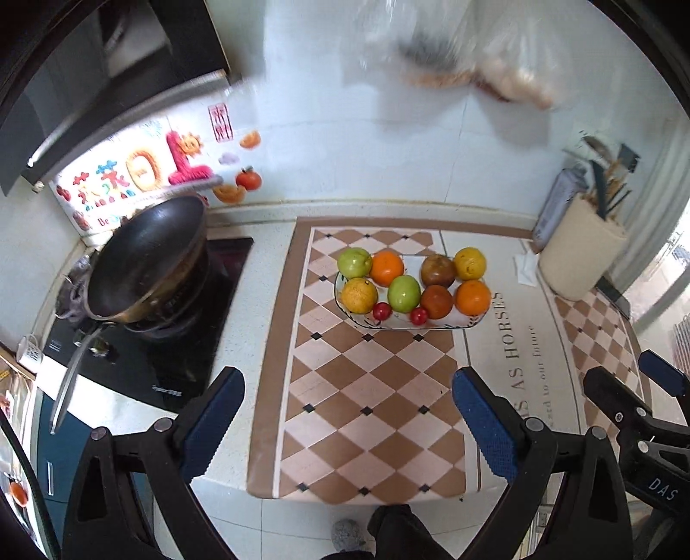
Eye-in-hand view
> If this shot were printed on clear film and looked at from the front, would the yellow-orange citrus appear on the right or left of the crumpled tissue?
Left
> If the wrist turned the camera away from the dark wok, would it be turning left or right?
Right
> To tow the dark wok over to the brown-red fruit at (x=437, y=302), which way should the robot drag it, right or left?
Right
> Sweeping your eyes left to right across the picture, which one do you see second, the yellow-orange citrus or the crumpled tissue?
The crumpled tissue
